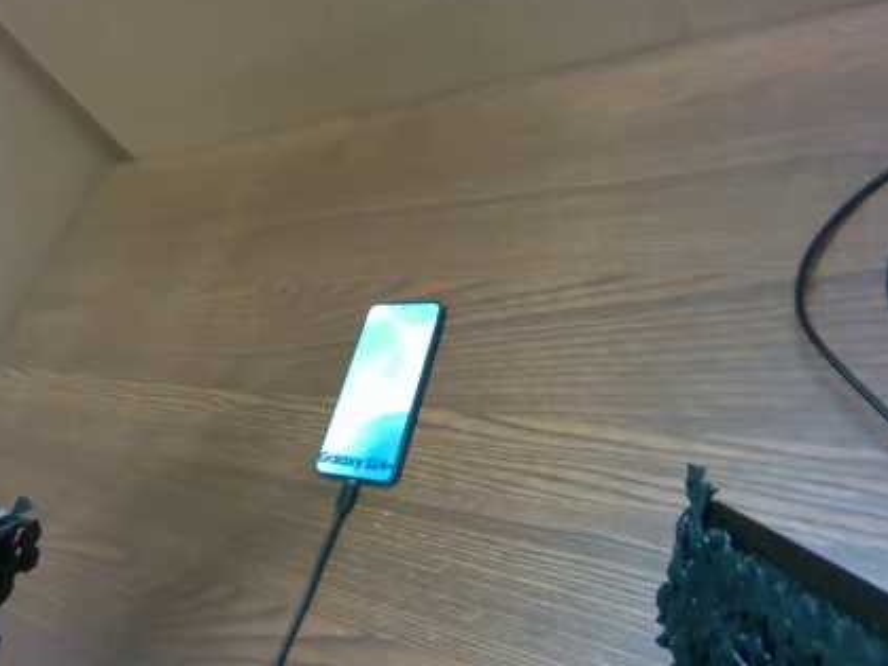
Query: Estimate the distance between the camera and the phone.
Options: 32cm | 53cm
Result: 53cm
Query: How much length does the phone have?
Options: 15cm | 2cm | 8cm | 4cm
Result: 15cm
